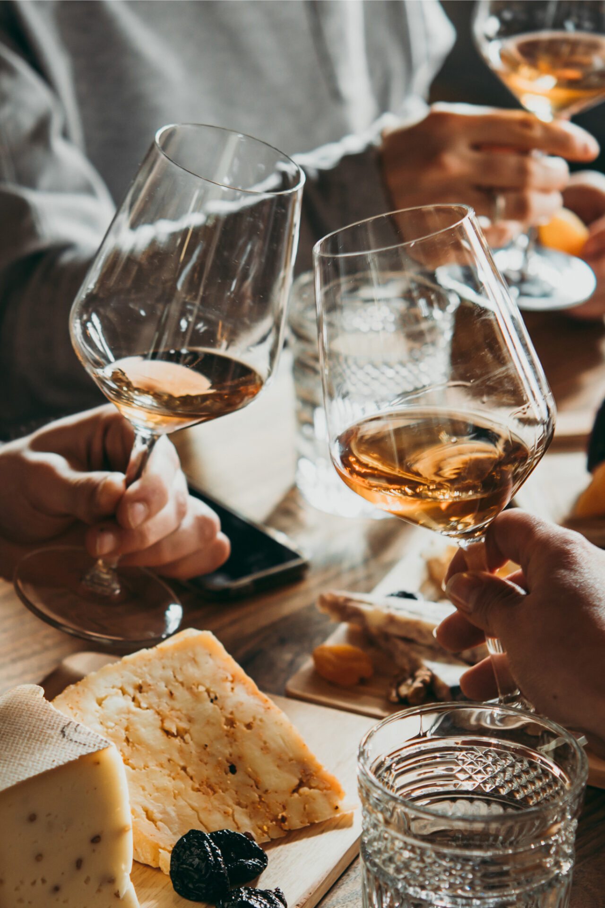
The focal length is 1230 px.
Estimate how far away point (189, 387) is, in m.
0.525
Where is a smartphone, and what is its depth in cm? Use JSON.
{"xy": [247, 556], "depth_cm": 63.7}
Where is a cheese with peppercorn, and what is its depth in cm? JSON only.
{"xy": [201, 746], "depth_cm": 48.0}
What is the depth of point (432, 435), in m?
0.453
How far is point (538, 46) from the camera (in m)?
0.772
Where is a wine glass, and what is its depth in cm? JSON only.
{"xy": [175, 338], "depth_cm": 52.7}
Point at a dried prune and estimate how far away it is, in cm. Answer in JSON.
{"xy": [199, 868], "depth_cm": 42.7}
